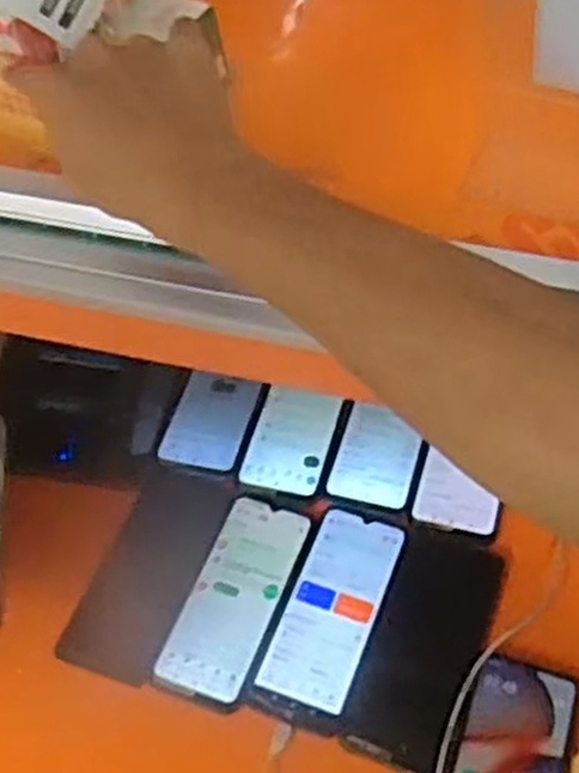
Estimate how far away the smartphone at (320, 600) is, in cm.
72.9
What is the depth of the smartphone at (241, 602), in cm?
73.6
